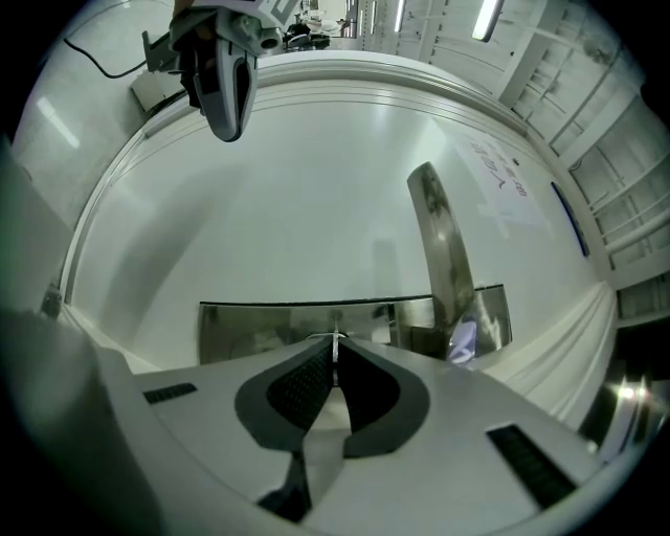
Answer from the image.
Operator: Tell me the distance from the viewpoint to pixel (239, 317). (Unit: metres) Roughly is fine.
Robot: 0.13
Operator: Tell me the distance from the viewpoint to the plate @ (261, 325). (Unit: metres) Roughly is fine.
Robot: 0.13
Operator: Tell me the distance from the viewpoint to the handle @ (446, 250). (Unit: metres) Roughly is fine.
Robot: 0.08
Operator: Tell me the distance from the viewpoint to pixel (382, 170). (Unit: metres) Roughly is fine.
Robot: 0.19
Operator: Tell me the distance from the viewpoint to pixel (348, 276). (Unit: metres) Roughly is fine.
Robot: 0.15
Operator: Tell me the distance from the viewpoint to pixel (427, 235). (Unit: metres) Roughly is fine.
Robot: 0.09
